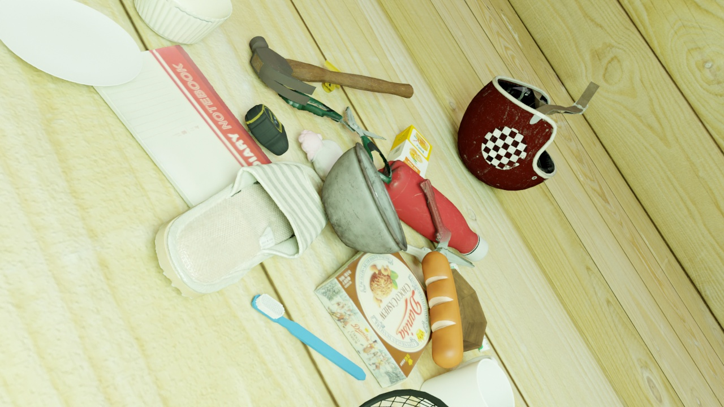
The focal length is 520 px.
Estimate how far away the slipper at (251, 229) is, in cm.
56.9
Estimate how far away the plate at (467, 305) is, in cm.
77.4
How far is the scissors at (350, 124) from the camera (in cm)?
77.2
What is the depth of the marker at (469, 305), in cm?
82.8
